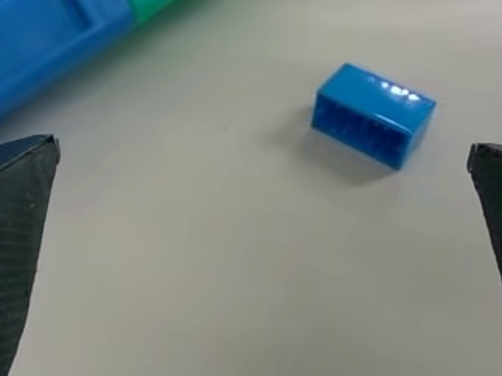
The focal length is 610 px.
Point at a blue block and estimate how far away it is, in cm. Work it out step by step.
Pixel: (373, 114)
Edges: (321, 89), (419, 138)
Span in the image = √((419 − 321)² + (138 − 89)²) = 110 px
Real span ≈ 3.3 cm
Depth = focal length × real span / span in the image = 610 × 3.3 / 110 = 18.3 cm
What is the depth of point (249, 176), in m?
0.181
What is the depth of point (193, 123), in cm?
19.7
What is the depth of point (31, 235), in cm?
8.8
